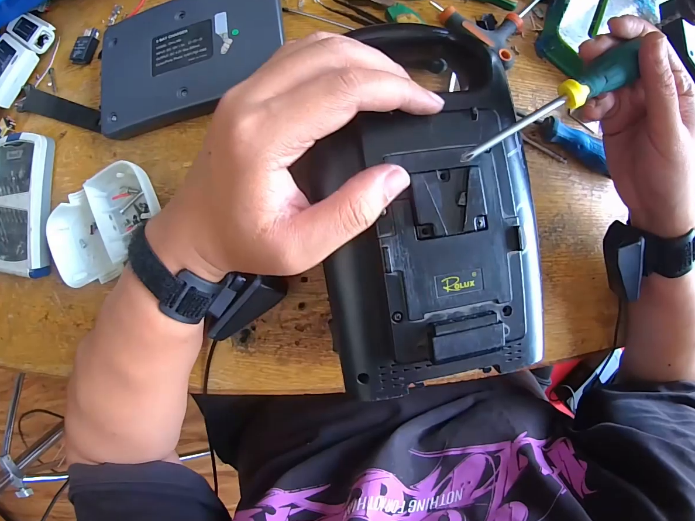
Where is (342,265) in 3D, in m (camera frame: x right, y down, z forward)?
(-0.003, 0.003, 0.220)

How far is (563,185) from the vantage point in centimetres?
27.5

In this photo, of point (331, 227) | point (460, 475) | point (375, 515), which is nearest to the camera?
point (331, 227)

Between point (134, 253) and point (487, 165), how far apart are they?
0.712 feet

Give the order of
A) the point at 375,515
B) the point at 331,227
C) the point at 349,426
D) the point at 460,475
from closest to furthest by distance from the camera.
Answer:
the point at 331,227, the point at 375,515, the point at 460,475, the point at 349,426

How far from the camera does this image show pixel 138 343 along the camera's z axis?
0.202 metres

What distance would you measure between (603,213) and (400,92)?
255mm

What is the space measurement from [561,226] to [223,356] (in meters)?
0.319

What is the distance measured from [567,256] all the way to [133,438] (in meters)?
0.395

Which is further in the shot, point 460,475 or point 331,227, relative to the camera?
point 460,475

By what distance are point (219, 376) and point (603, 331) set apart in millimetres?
379

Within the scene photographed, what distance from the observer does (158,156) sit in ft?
0.871

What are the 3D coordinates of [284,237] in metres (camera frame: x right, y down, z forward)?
(-0.029, -0.011, 0.167)

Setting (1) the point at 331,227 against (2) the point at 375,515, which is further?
(2) the point at 375,515

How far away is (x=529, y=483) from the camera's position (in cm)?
20.7

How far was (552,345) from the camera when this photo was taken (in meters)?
0.300

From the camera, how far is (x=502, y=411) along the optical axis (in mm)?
299

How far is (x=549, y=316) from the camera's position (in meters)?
0.294

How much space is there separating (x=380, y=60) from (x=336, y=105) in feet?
0.145

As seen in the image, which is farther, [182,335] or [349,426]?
[349,426]

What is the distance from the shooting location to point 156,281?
7.60 inches

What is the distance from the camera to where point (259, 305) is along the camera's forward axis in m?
0.248

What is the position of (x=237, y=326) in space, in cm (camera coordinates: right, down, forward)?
(-8.1, 4.9, 25.5)
